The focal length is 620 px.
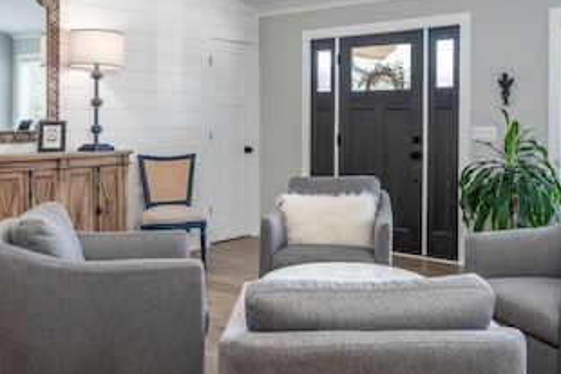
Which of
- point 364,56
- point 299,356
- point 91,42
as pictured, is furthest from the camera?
point 364,56

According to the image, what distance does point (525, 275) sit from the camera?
3.23 meters

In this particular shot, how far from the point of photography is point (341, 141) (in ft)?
19.0

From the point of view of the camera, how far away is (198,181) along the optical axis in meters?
5.85

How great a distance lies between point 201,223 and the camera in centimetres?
499

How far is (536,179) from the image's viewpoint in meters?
4.29

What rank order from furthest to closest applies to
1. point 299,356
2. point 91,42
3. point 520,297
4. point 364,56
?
1. point 364,56
2. point 91,42
3. point 520,297
4. point 299,356

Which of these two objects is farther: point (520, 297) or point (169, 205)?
point (169, 205)

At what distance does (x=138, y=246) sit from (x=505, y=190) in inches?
102

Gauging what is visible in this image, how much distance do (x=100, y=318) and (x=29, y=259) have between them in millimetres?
352

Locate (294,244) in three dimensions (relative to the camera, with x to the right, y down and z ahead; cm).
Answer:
(9, 35, 394)

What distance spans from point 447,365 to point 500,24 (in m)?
3.89

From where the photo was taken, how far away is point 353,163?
18.8ft

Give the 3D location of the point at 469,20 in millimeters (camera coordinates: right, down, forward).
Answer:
(1549, -1366, 4924)

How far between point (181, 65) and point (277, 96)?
108 cm

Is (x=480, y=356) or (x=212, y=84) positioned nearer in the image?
(x=480, y=356)

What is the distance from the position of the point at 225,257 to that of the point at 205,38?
2.06m

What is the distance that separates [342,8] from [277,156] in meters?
1.62

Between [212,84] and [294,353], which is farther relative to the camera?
[212,84]

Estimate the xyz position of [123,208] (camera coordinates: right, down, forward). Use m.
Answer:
(-1.19, 0.15, 4.78)

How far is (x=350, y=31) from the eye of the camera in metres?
5.62

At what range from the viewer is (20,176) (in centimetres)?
415

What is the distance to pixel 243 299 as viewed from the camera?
5.56 ft
